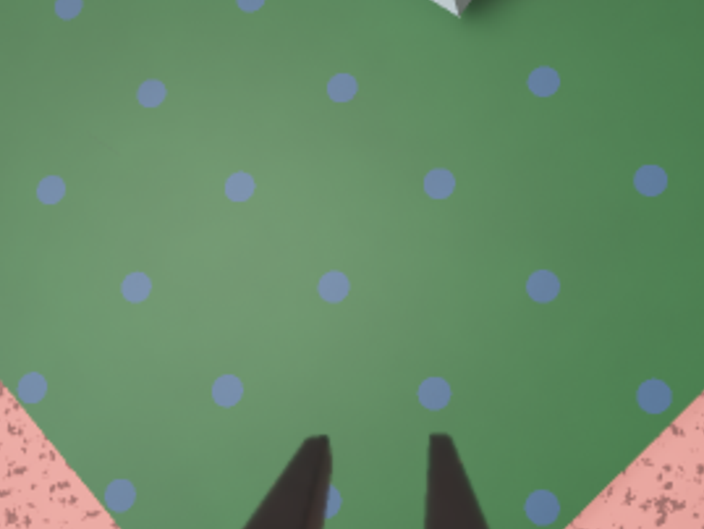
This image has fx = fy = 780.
[request] Say how far the point at <252, 174> is from the point at <626, 344>. I need it in cm.
[reply] 13.0 cm
[request] Say how far the point at <71, 153> is from the point at <461, 333>. I need it in cm.
[reply] 14.4 cm
[request] camera to the point at <461, 333> distance pls
I need it in cm.
[reply] 23.3 cm
[request] What's the camera's distance to the point at <252, 174>? I need it in cm.
[reply] 26.1 cm
[request] Where along the depth axis is the point at <626, 344>, counting from the camera? I need it in cm.
[reply] 21.9 cm
[request] How far does the point at <71, 153> lie from the point of view of this shot? I need it in cm.
[reply] 28.0 cm
